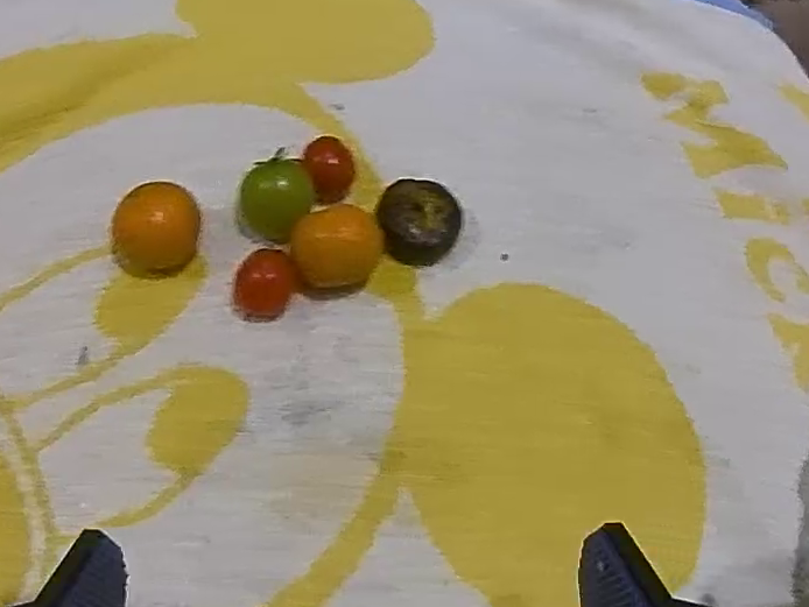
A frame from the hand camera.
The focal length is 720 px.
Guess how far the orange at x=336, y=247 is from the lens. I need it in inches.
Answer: The camera is 11.2 in from the orange at x=336, y=247.
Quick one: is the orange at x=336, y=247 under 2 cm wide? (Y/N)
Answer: N
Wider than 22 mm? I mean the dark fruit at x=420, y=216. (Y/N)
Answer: Y
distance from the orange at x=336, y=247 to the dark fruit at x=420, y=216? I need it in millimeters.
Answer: 46 mm or so.
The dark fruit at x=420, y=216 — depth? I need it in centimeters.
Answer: Maybe 30.6 cm.
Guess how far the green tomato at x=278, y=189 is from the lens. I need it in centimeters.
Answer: 29.7 cm or so.
